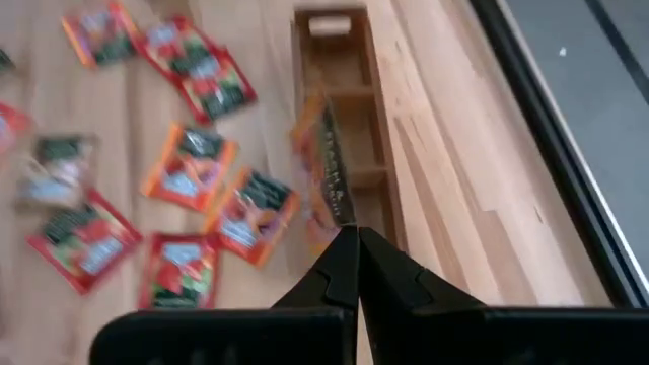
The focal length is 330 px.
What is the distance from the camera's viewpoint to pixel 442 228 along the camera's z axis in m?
0.308

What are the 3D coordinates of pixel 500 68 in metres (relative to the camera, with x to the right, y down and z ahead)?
(0.192, -0.130, 0.371)

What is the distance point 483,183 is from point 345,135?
0.474 feet

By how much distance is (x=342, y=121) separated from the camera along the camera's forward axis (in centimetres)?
33.1

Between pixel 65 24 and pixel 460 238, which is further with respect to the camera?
pixel 65 24

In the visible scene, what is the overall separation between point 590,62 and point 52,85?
185.4cm

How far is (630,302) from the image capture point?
28.6cm

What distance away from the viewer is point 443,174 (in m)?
0.326

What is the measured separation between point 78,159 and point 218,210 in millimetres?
144

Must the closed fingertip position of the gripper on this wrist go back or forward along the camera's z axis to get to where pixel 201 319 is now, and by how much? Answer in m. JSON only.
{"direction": "back", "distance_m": 0.075}

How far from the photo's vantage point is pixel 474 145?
13.30 inches

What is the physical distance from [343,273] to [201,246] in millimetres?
250

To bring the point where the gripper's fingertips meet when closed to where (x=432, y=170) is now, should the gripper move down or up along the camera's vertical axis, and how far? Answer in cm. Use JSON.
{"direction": "up", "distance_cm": 3.0}

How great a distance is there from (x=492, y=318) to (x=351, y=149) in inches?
11.47

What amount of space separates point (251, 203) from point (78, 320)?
16.8 centimetres

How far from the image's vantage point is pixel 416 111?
0.348 metres

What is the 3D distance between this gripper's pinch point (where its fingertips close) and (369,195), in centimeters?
18.9

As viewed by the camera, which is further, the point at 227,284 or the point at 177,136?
the point at 177,136

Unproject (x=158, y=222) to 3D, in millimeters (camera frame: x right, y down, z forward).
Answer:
(-155, 36, 295)

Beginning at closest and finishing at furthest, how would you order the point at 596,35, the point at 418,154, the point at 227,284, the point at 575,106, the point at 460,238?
the point at 227,284 → the point at 460,238 → the point at 418,154 → the point at 575,106 → the point at 596,35

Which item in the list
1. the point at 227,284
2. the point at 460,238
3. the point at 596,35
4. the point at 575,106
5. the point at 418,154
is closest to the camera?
the point at 227,284

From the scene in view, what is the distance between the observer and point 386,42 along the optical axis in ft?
1.230

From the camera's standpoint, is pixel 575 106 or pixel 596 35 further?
pixel 596 35

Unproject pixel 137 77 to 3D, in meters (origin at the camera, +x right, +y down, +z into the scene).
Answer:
(-0.203, -0.110, 0.342)

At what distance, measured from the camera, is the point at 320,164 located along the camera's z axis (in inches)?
5.12

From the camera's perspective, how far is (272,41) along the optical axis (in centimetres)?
36.6

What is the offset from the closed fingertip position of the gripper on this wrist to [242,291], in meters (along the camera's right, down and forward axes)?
(-0.086, 0.074, 0.171)
